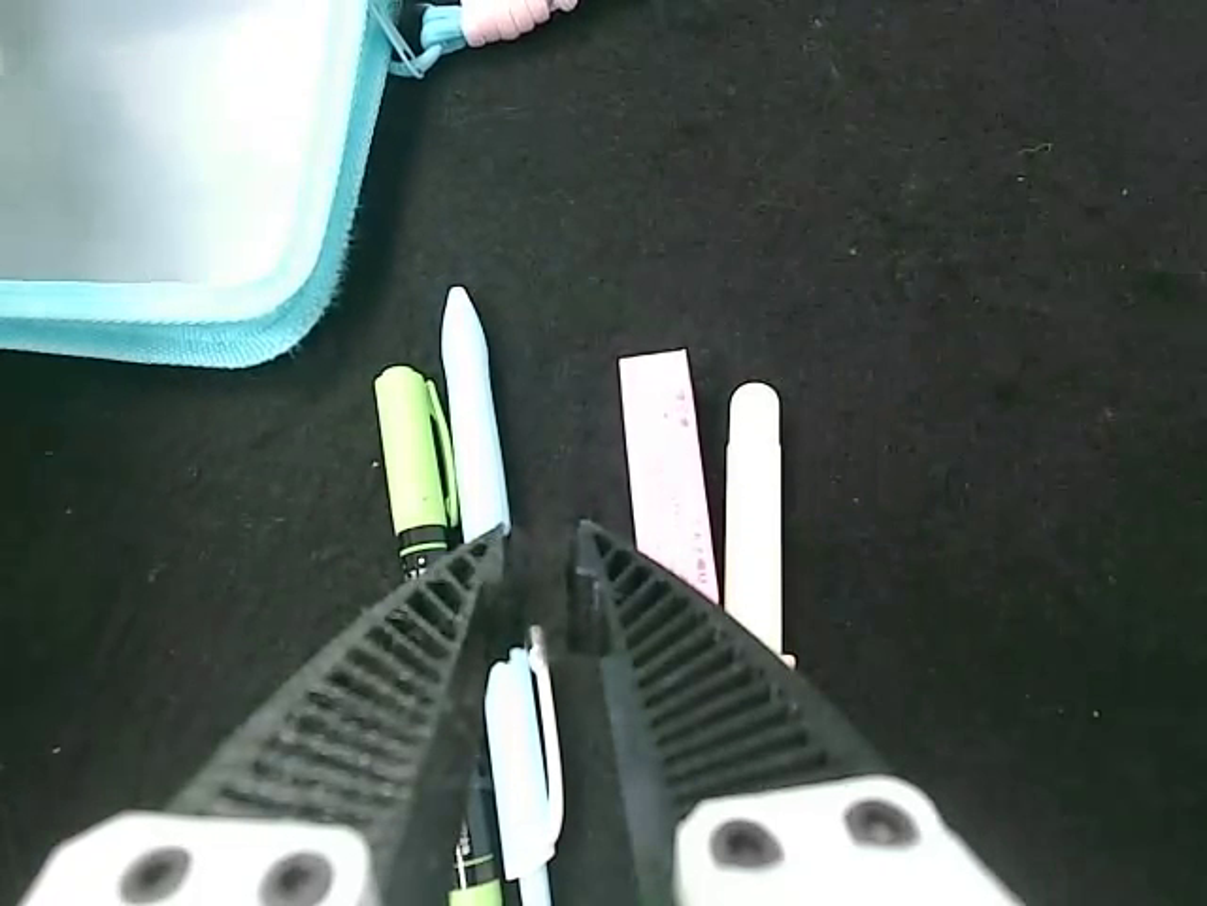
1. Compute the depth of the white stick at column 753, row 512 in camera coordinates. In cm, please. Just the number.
19.5
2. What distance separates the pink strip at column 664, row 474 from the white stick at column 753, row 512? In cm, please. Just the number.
2.2
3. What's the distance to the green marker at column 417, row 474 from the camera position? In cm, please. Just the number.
19.8
